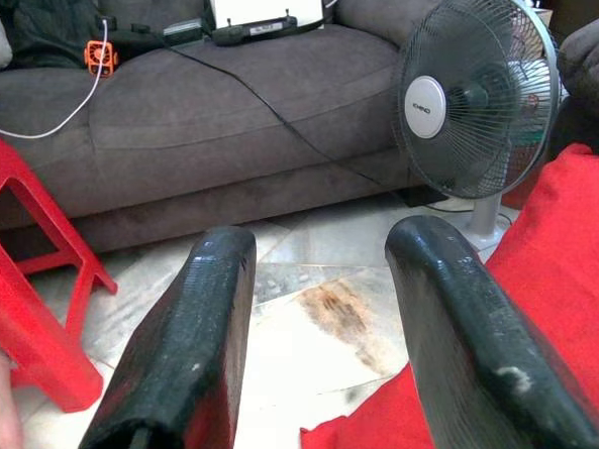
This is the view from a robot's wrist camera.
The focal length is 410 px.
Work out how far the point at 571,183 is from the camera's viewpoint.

Approx. 42.7 centimetres

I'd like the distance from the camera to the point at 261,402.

Approx. 71.1 centimetres

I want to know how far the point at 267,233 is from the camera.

Approx. 106.9 centimetres

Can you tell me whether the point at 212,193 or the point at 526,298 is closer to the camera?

The point at 526,298

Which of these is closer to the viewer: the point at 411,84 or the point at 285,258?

The point at 411,84

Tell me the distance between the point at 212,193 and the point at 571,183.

Approx. 68.1 centimetres

